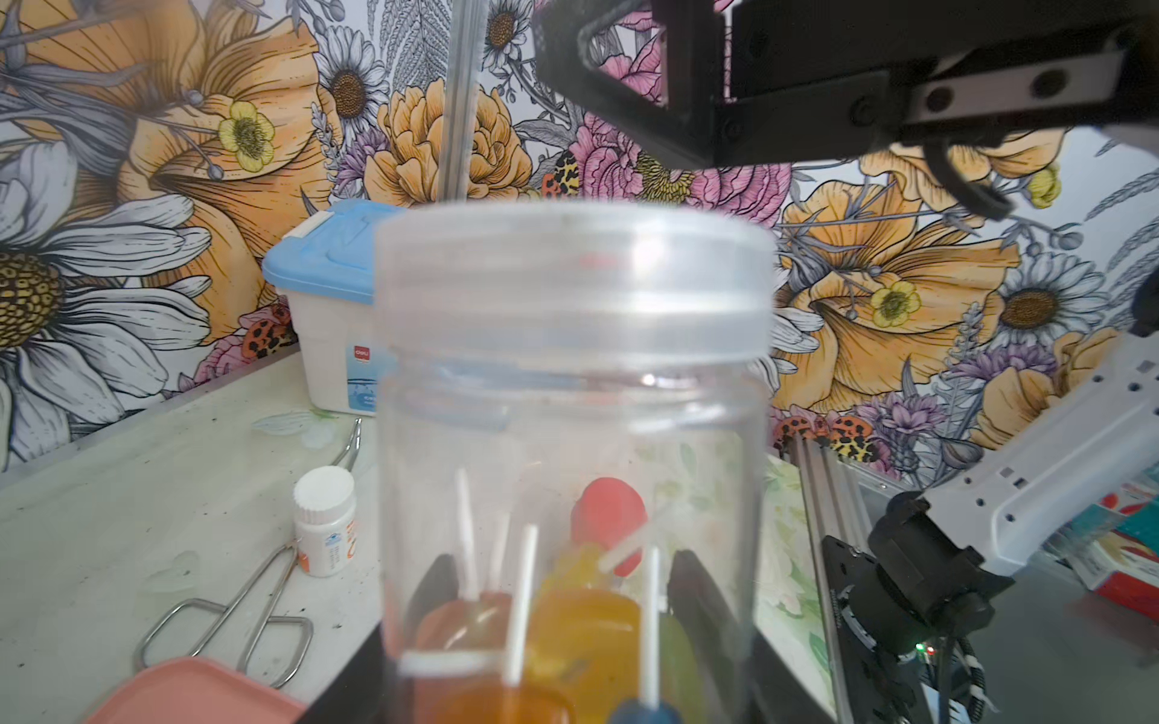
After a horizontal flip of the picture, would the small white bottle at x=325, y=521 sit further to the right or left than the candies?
right
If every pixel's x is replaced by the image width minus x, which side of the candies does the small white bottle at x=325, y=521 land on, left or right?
right
